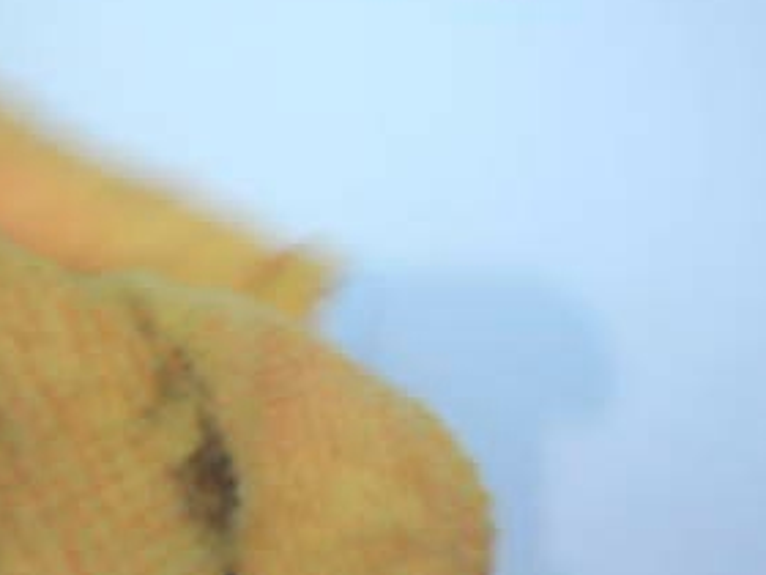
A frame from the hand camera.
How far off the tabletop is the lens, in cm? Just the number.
24.0
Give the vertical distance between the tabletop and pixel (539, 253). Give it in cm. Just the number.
0.0
